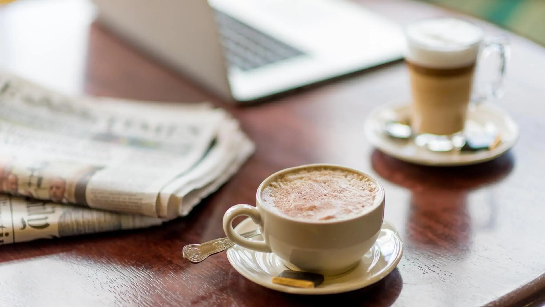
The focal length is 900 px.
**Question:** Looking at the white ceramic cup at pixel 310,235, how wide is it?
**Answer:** about 8.5cm

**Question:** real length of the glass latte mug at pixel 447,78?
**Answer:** about 14.0cm

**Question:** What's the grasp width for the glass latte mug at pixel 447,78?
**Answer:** about 9.9cm

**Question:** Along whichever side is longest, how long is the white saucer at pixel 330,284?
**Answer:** about 14.1cm

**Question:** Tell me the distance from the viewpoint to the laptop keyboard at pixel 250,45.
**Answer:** about 124.9cm

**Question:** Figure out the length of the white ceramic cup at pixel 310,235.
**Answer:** about 12.2cm

